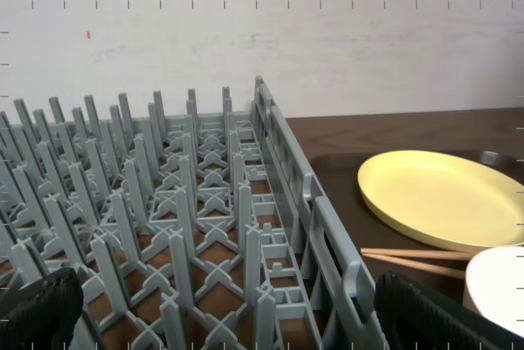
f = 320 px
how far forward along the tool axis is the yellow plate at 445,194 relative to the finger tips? The yellow plate at 445,194 is 26.2 centimetres ahead.
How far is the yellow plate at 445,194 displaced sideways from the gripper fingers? It comes to 26.9 centimetres right.
